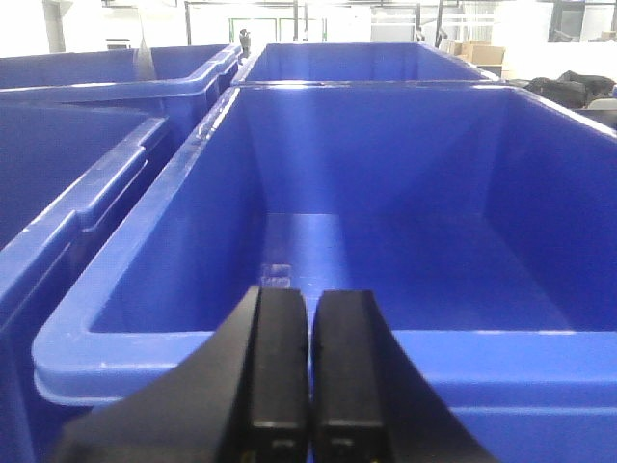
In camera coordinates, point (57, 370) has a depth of 6 in.
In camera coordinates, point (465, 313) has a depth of 17 in.
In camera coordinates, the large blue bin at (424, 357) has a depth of 6 in.
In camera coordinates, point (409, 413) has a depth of 3 in.
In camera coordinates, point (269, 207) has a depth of 24 in.
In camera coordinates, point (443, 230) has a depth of 23 in.
